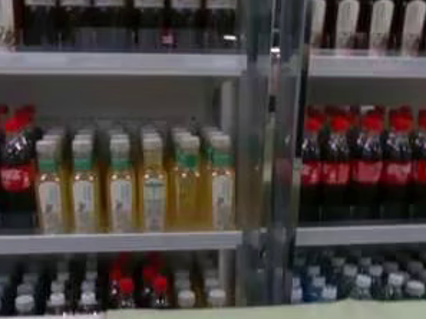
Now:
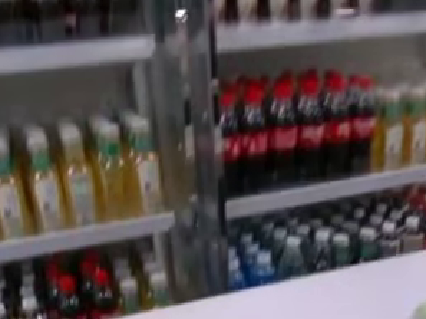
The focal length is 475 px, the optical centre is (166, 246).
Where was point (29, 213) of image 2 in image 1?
[101, 210]
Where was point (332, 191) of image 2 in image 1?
[412, 234]
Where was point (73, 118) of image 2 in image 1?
[157, 126]
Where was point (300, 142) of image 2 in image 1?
[384, 178]
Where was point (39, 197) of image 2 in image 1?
[113, 196]
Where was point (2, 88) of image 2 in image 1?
[96, 92]
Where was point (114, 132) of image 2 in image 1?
[194, 144]
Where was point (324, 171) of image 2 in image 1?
[406, 212]
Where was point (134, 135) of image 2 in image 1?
[213, 149]
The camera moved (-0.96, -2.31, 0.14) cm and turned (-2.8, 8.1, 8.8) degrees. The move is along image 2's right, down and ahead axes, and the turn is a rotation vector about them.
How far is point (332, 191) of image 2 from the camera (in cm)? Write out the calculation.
Match in image 1: (412, 234)
Lens distortion: small
Corrected for the turn = (412, 234) rotated by (2.8, -8.1, -8.8) degrees = (327, 182)
Parallax in y = 182 - 191 = -9 px, too small to triangulate
Depth ≈ 111.8 cm
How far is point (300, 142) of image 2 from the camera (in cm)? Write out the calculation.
Match in image 1: (384, 178)
Lens distortion: small
Corrected for the turn = (384, 178) rotated by (2.8, -8.1, -8.8) degrees = (295, 132)
Parallax in y = 132 - 142 = -10 px
Pixels from centre = 132 - 246 = -114 px
Depth = (focal length · move down - pixels from centre · move ahead) / parallax = (475 · (-2.31) - (-114) · 0.14) / (-10) = (-1097.25 - (-15.96)) / (-10) = -1081.29 / (-10) = 108.1 cm
